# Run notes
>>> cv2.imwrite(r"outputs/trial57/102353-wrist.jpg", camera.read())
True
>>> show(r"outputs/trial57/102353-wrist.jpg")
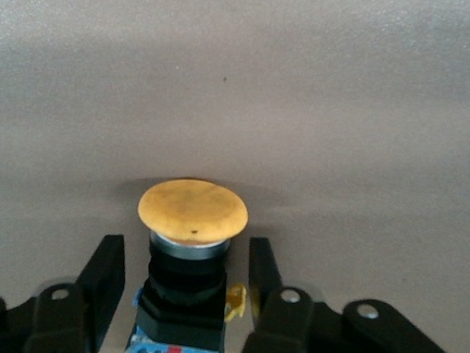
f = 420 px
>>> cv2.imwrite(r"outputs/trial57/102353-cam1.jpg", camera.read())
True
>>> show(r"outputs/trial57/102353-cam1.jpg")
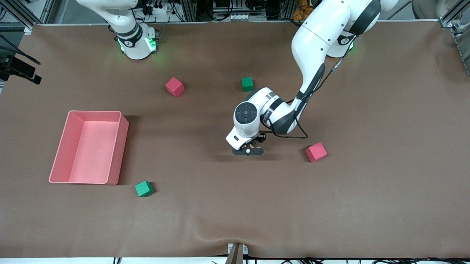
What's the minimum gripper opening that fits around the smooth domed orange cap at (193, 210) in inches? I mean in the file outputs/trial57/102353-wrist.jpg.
1.5
